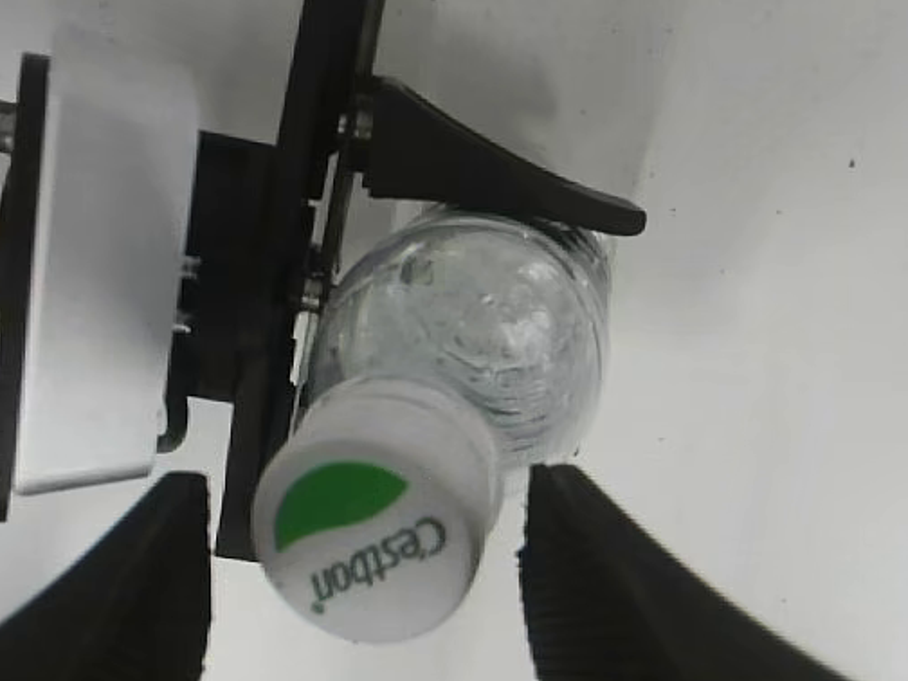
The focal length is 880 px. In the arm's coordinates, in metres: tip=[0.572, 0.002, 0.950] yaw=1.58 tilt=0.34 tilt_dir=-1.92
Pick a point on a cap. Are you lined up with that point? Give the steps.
Cap: pixel (368, 535)
Where the gripper would land: (371, 530)
Gap right in the picture ≈ 0.000 m
Gap up in the picture ≈ 0.000 m
Picture right, in the arm's axes = (cos(yaw), sin(yaw)) = (cos(1.58), sin(1.58)) = (-0.009, 1.000)
Picture up, in the arm's axes = (-sin(yaw), cos(yaw)) = (-1.000, -0.009)
Move = gap right × picture right + gap up × picture up = 0.000 × (-0.009, 1.000) + 0.000 × (-1.000, -0.009) = (0.000, 0.000) m
New position = tip + move = (0.572, 0.002) + (0.000, 0.000) = (0.572, 0.002) m
Length of the move = √(0.000² + 0.000²) = 0.000 m
Lined up (within 0.02 m)? 0.000 < 0.02, so yes
